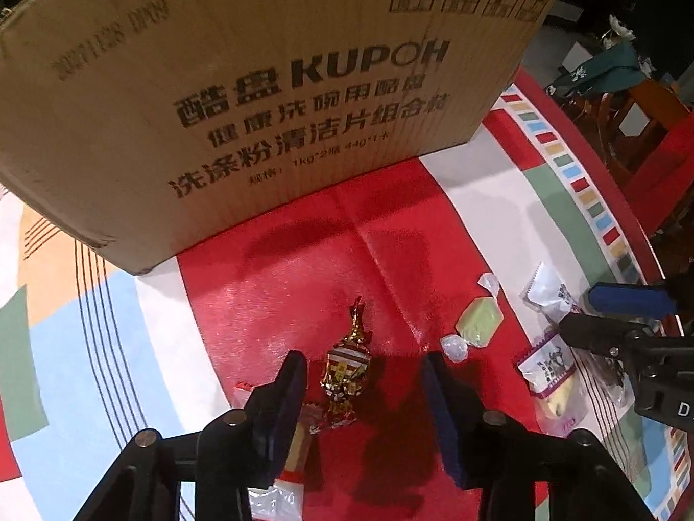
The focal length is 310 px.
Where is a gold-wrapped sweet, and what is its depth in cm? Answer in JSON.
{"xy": [349, 359], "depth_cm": 13.3}
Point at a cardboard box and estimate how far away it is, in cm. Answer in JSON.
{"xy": [182, 85], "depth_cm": 6.5}
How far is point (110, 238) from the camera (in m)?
0.10
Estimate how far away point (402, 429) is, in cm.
14.1
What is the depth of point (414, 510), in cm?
12.8
